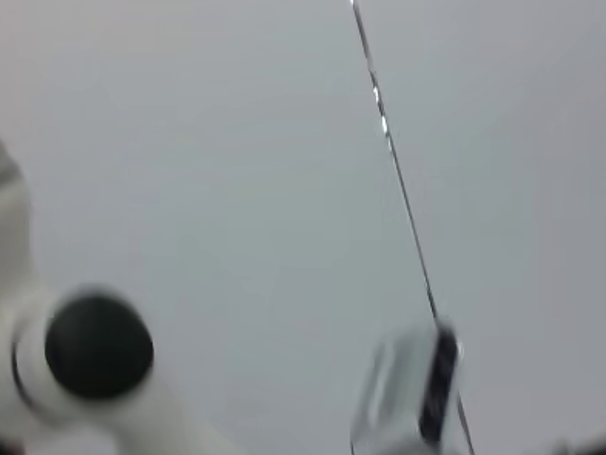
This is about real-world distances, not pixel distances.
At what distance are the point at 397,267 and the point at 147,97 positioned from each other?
285 mm

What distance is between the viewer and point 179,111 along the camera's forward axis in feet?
2.908

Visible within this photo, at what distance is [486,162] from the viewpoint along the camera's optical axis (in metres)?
0.873

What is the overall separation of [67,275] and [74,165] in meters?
0.103

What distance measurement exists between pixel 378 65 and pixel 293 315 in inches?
9.86

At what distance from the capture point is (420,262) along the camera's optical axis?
86.5 centimetres

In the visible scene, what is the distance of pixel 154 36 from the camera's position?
0.893 m

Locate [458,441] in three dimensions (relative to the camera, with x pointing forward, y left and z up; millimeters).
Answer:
(850, -141, -194)

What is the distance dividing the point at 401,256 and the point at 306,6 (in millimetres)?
257

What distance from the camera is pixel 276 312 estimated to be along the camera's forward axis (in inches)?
34.08

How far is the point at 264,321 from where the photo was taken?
2.838 feet

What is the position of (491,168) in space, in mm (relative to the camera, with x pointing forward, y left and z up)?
(872, -177, 55)

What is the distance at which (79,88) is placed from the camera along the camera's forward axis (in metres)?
0.891

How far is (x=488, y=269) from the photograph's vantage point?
2.830 ft

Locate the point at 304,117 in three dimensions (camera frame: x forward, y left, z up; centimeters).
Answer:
(88.2, -0.1, 10.4)

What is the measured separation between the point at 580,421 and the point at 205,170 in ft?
1.355

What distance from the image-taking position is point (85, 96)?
89.0 cm

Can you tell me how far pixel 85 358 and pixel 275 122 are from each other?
44.3 centimetres
